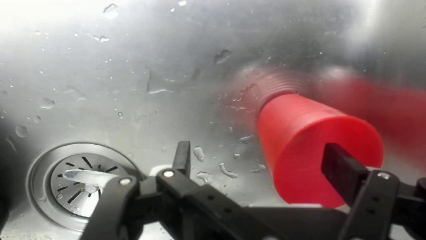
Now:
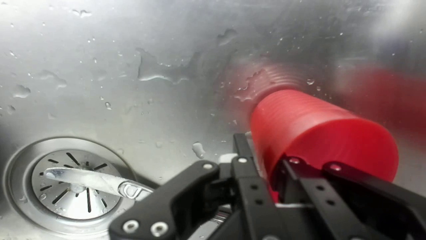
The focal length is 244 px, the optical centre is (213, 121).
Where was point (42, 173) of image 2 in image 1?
[60, 175]
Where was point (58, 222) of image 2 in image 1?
[72, 220]
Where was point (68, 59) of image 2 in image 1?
[88, 76]
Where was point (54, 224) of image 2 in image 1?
[69, 222]
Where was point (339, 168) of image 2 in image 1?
on the gripper
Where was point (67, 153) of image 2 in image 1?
[82, 157]
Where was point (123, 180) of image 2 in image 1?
hidden
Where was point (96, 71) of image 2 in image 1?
[111, 86]
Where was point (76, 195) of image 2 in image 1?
[89, 195]
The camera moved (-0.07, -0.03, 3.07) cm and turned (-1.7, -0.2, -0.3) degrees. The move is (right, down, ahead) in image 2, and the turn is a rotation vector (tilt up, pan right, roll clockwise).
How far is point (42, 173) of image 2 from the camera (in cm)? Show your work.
Same point in image 1: (60, 175)
Lens distortion: small
Corrected for the turn = (60, 175) rotated by (1.7, 0.2, 0.3) degrees = (62, 167)
Parallax in x = 62 - 42 = 20 px
Pixels from centre = 62 - 213 = -151 px
Depth = (focal length * move right - pixels from centre * move ahead) / parallax = (244 * (-0.07) - (-151) * 3.07) / 20 = (-17.08 - (-463.57)) / 20 = 446.49 / 20 = 22.3 cm
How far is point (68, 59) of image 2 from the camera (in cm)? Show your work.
Same point in image 1: (88, 76)
Lens distortion: small
Corrected for the turn = (88, 76) rotated by (1.7, 0.2, 0.3) degrees = (89, 68)
Parallax in x = 89 - 68 = 21 px
Pixels from centre = 89 - 213 = -124 px
Depth = (focal length * move right - pixels from centre * move ahead) / parallax = (244 * (-0.07) - (-124) * 3.07) / 21 = (-17.08 - (-380.68)) / 21 = 363.6 / 21 = 17.3 cm
